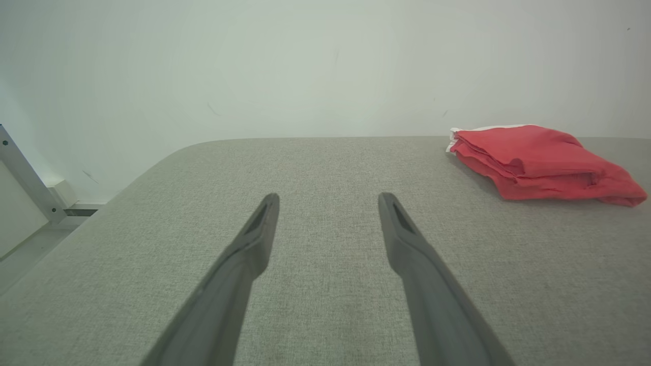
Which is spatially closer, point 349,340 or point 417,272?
point 417,272

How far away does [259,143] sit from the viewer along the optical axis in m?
0.47

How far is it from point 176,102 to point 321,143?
1.447 ft

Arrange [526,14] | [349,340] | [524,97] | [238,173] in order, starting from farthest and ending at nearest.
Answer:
[524,97] → [526,14] → [238,173] → [349,340]

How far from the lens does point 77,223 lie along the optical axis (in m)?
0.76

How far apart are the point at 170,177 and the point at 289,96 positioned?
0.35m

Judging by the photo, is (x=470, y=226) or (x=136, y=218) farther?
(x=136, y=218)

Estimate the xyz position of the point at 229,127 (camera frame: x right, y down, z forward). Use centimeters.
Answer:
(-25.9, -17.8, 65.8)

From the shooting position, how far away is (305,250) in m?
0.24

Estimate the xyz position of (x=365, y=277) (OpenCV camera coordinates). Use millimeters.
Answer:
(33, 72, 212)

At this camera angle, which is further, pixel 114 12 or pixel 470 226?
pixel 114 12

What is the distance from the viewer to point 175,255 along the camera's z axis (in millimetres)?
241

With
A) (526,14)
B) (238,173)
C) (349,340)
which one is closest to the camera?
(349,340)

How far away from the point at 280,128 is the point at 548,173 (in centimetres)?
55.7

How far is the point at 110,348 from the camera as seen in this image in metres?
0.17

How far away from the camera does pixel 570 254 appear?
0.724 feet

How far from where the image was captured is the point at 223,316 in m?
0.06

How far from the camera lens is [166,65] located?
582mm

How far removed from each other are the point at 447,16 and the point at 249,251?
655mm

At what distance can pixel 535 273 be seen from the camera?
0.21 metres

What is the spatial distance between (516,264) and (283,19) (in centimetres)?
60.3

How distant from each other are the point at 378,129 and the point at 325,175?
36.8 cm

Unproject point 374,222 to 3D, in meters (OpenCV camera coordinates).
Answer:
(0.049, 0.030, 0.259)
